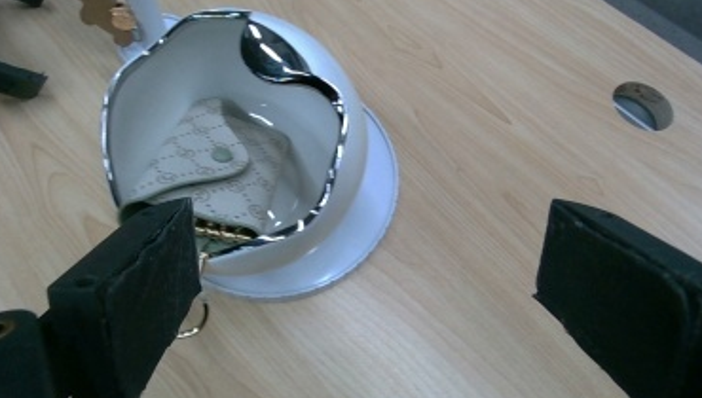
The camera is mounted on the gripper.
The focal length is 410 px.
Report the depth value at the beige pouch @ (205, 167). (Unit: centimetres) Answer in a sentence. The distance between the lens and the beige pouch @ (205, 167) is 19.6 cm.
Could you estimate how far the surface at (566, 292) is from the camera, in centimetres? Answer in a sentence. The camera sees the surface at (566, 292) at a depth of 8.9 cm.
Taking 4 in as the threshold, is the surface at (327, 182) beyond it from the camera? yes
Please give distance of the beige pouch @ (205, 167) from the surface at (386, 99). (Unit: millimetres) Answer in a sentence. The distance separating the beige pouch @ (205, 167) and the surface at (386, 99) is roughly 174 mm.
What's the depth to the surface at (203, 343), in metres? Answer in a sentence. The camera sees the surface at (203, 343) at a depth of 0.237 m.
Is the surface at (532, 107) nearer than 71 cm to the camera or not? yes
